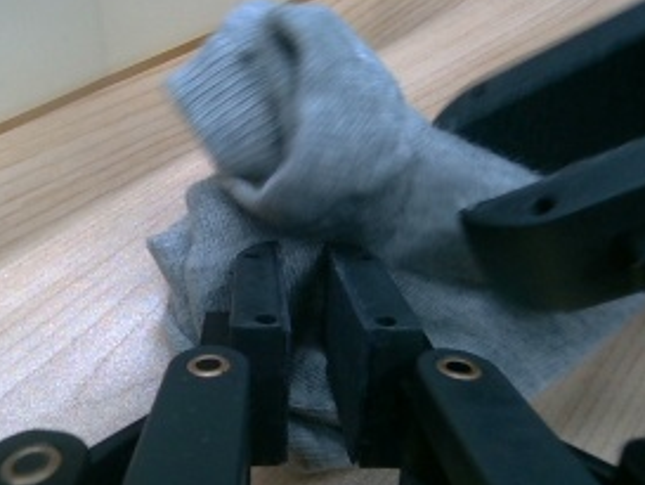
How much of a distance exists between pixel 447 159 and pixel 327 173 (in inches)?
0.77

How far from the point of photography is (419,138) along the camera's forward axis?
0.290 ft

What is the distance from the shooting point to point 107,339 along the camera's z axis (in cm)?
11.0

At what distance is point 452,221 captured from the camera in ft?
0.29

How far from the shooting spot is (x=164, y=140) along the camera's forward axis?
15.2cm

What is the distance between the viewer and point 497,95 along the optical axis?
0.328ft

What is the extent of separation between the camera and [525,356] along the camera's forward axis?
3.76 inches

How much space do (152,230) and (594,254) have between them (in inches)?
3.88

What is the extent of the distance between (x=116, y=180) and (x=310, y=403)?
8.7 cm

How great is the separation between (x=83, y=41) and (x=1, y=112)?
1.22 inches

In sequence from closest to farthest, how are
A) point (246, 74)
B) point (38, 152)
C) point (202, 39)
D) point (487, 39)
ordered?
point (246, 74)
point (38, 152)
point (202, 39)
point (487, 39)

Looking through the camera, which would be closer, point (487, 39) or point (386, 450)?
point (386, 450)

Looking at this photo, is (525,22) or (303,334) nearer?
(303,334)

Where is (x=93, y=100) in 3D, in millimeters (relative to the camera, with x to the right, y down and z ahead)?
(-73, -45, 156)

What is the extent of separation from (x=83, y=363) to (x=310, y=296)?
5.4 cm

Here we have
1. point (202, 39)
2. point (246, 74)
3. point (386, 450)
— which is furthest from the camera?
point (202, 39)

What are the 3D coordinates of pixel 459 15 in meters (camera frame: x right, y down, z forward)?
(0.057, -0.097, 0.231)

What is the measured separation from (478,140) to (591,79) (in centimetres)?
2.1

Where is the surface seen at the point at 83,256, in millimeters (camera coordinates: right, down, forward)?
(-60, 4, 122)

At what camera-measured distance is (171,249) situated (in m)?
0.10

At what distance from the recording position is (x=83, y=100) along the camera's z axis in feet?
0.51

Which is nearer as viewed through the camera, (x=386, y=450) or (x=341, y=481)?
(x=386, y=450)

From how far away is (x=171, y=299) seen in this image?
0.385 feet
